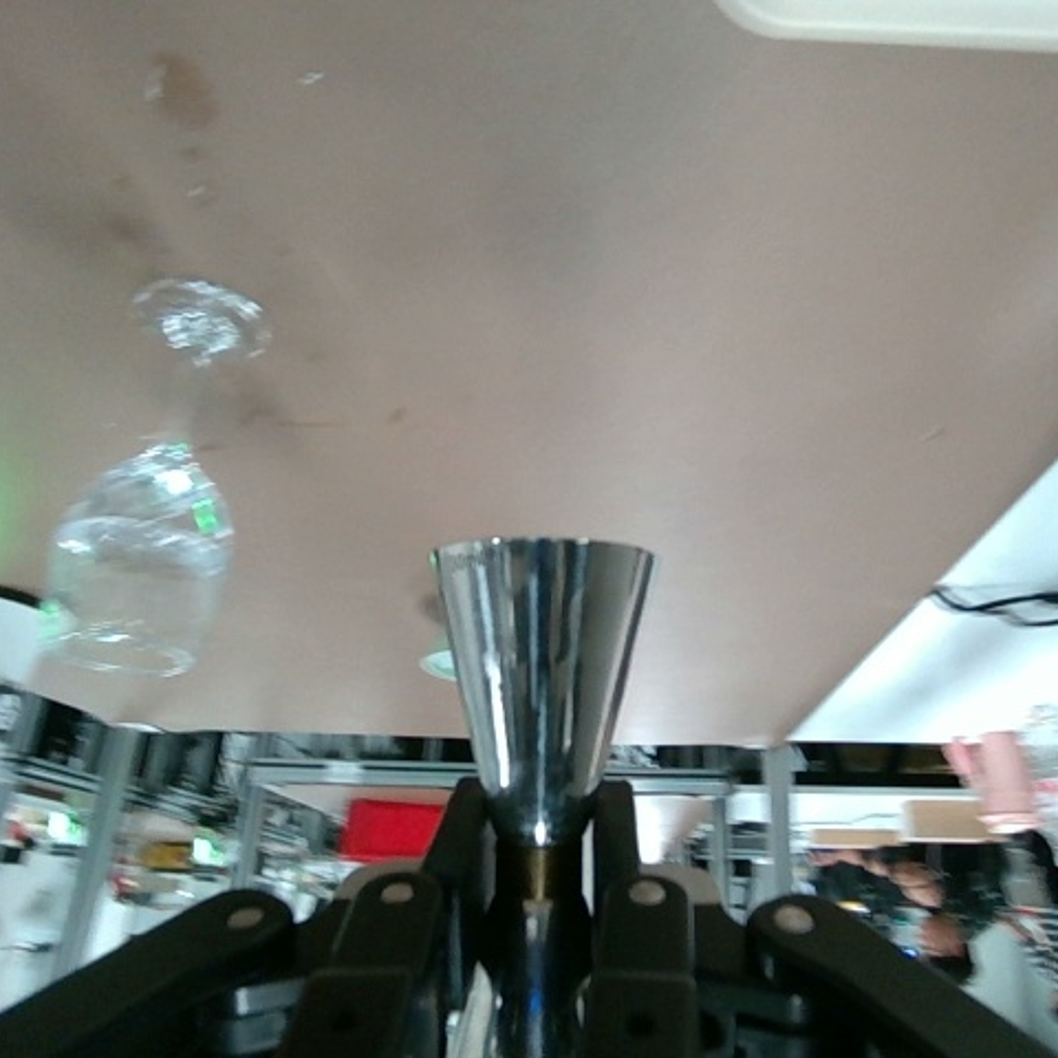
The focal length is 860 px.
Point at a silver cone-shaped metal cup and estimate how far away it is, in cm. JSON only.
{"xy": [541, 611], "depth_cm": 14.2}
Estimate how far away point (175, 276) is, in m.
0.443
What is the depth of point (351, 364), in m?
0.511
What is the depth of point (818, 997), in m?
0.099
